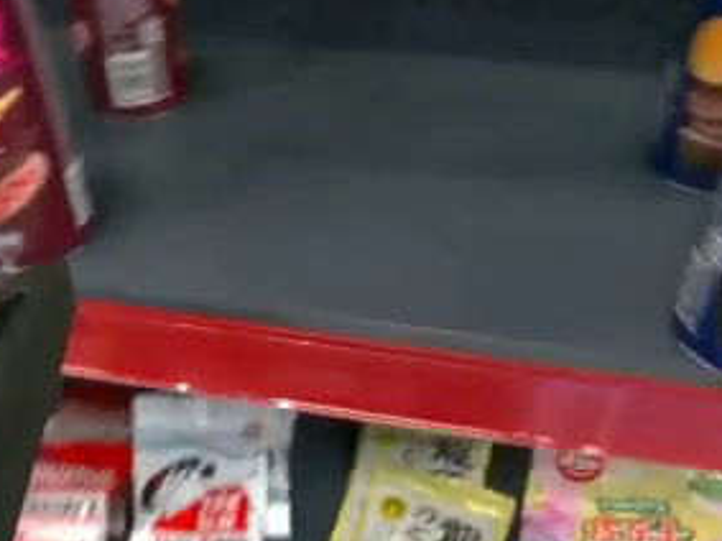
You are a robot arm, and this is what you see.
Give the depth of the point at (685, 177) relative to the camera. 48.3 centimetres
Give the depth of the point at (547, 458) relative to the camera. 61.7 centimetres
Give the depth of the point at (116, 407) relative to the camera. 85.3 centimetres
